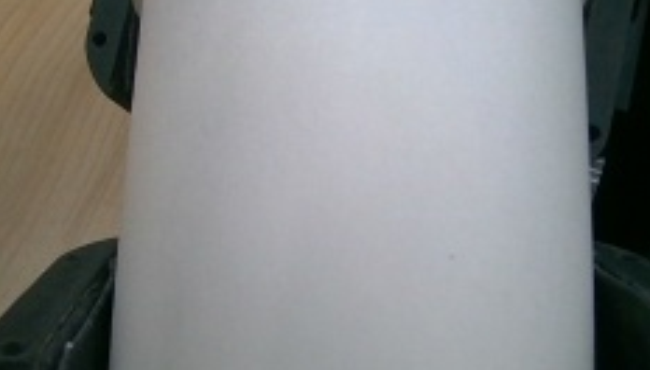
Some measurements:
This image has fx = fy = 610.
(1) What is the distance between the camera and the spot at pixel <606, 348>? A rough figure will do.
Solution: 82 millimeters.
(2) What's the range from the camera to the spot at pixel <270, 175>? A rough figure will do.
Solution: 66 millimeters.
(3) distance the spot at pixel <133, 334> and the spot at pixel <242, 309>
A rough figure will do.
Solution: 17 millimeters.
(4) Depth estimate for the spot at pixel <278, 284>, please. A rough figure will do.
Solution: 63 millimeters.
(5) Is the gap between the camera and the spot at pixel <133, 334> smaller than 40 millimeters? Return a boolean.
Solution: False
